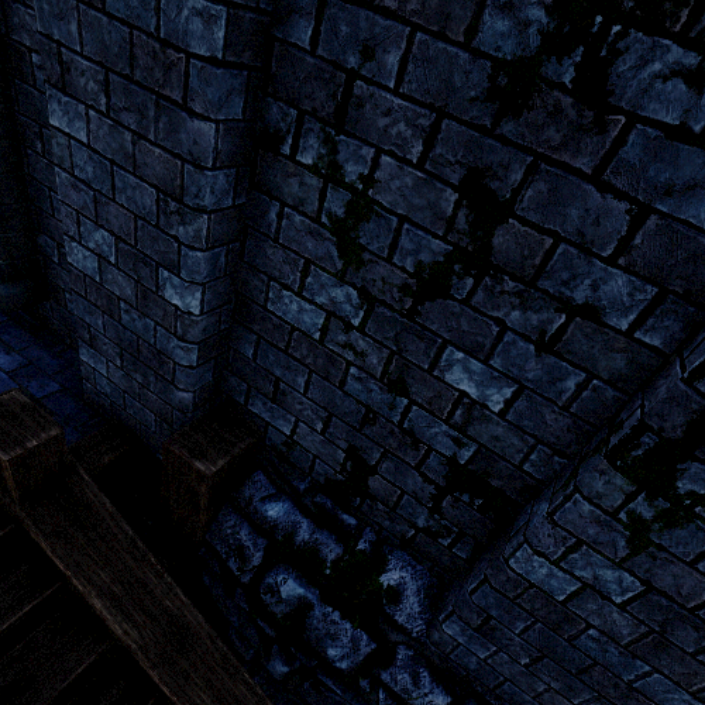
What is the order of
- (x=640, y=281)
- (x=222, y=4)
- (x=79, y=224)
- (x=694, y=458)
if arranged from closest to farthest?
(x=694, y=458), (x=640, y=281), (x=222, y=4), (x=79, y=224)

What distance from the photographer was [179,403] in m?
2.77

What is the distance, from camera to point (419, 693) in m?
2.46

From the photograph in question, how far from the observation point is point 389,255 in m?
1.98

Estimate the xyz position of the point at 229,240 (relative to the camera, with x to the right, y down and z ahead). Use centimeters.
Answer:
(-61, -54, 230)

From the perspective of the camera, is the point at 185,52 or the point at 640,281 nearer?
the point at 640,281

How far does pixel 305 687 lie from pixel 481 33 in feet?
11.9

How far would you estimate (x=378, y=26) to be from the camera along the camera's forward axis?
1661mm

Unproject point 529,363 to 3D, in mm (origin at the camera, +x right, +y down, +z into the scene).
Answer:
(728, 50, 1838)

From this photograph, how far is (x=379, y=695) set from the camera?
2.56 meters

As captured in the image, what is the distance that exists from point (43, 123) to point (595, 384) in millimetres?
3294

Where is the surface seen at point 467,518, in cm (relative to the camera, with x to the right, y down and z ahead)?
(62, 89, 234)

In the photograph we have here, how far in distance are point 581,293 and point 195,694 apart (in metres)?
2.83

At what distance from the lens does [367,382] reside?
2.32 meters

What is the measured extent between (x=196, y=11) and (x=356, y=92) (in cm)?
60

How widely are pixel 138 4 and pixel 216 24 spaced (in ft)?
1.15

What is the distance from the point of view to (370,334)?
219cm

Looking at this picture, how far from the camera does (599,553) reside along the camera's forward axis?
66.1 inches

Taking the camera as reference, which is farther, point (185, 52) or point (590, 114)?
point (185, 52)

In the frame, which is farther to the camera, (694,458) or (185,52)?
(185,52)

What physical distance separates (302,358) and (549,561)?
1540 mm

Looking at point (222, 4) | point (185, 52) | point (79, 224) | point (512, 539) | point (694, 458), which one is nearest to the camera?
point (694, 458)

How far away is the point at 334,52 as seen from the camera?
69.8 inches
